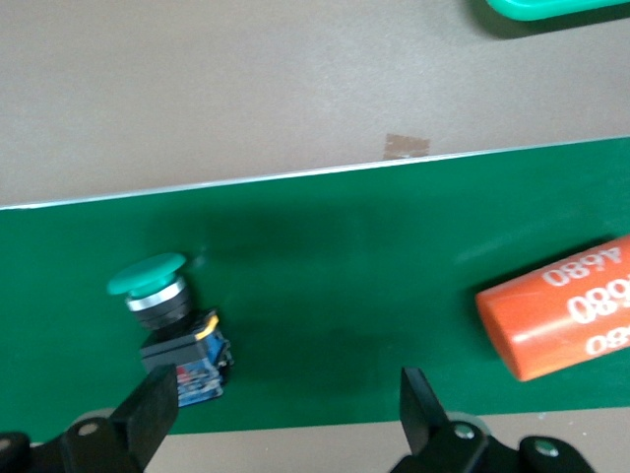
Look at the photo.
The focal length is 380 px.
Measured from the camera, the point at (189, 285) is 20.8 centimeters away.
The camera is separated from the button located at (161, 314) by 20.0 centimeters.
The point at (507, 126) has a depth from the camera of 24.8 centimeters.
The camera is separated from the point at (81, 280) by 20.9 centimeters.
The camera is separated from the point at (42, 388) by 22.6 centimeters.
